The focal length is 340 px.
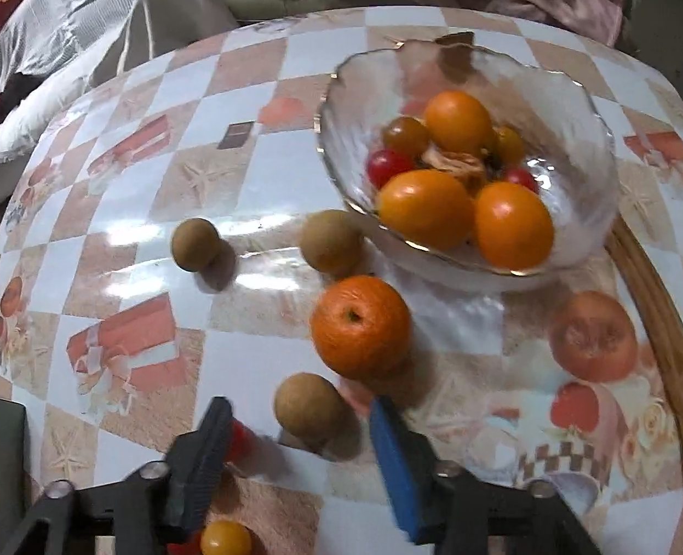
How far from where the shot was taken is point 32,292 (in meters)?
0.194

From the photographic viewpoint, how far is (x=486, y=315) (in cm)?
13.1

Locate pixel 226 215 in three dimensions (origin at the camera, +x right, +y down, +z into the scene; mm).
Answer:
(-62, -35, 175)

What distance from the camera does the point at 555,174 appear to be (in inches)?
5.46

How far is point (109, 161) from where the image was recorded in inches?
9.06

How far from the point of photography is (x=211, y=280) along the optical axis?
160 mm

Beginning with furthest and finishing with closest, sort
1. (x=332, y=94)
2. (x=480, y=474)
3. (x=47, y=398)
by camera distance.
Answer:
(x=47, y=398) → (x=332, y=94) → (x=480, y=474)

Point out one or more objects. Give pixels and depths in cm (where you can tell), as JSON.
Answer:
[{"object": "glass bowl", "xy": [582, 128]}, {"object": "orange", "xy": [361, 326], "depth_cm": 10.8}]

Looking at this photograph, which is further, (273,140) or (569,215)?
(273,140)

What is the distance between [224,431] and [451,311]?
98 millimetres

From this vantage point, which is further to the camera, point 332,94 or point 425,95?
point 425,95

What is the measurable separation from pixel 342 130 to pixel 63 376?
218 millimetres

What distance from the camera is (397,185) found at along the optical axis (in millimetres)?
122

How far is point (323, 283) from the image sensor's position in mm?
149

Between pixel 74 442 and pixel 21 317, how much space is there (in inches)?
5.51

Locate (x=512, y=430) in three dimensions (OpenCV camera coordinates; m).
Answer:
(0.070, 0.057, 0.111)

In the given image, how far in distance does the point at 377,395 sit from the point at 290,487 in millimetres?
52

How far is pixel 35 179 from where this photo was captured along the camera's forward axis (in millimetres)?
271
